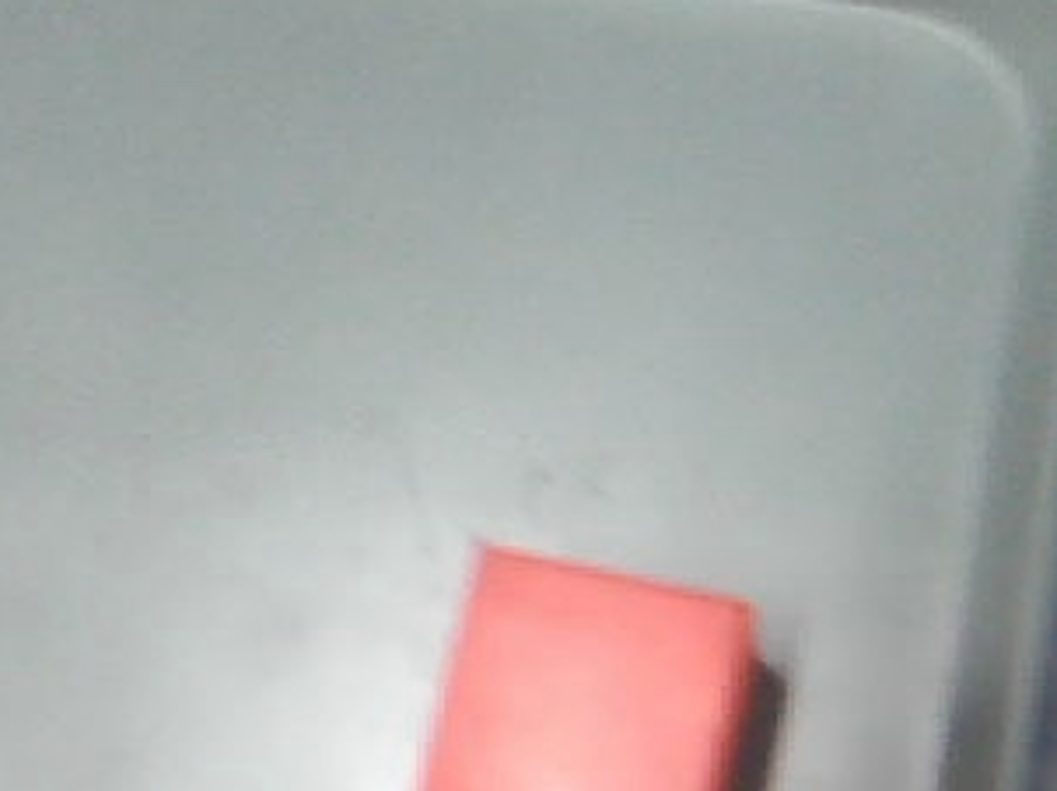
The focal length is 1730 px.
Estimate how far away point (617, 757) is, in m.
0.20
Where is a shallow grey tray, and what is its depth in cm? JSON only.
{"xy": [82, 264], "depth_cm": 26.2}
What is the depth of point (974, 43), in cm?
25.7
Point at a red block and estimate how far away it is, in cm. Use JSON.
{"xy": [603, 687], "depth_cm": 20.7}
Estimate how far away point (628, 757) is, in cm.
20.4
